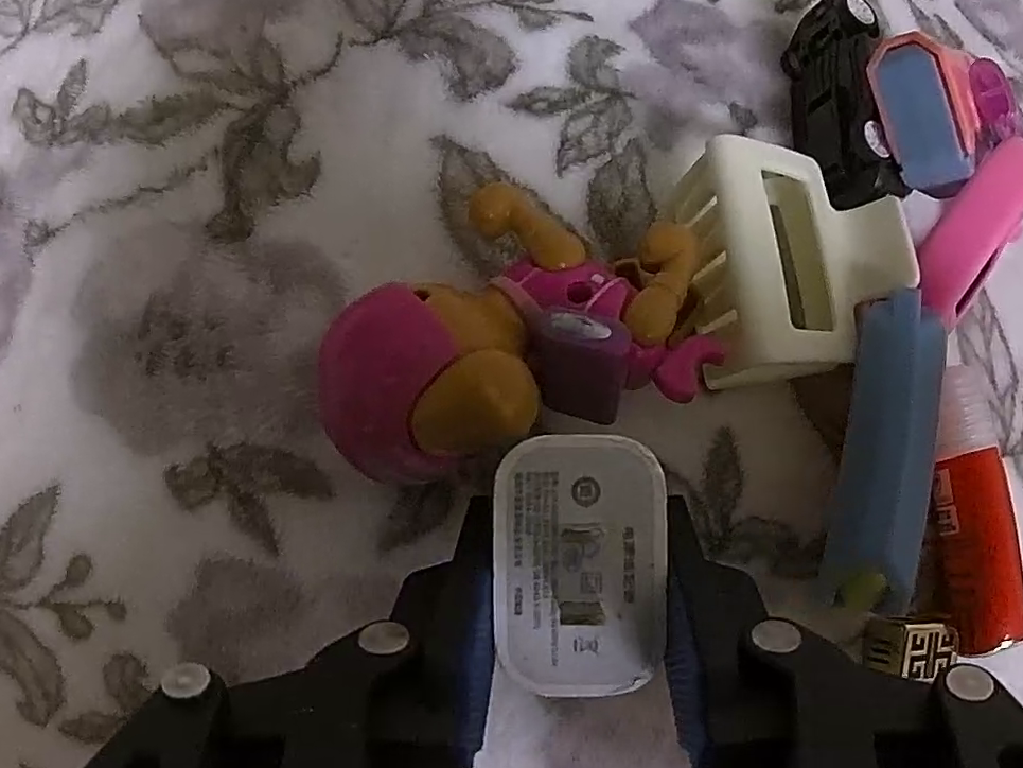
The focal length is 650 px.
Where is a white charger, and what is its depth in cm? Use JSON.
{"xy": [579, 565], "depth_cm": 9.9}
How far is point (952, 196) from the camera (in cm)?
14.1
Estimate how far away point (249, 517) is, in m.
0.127
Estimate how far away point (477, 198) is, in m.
0.135
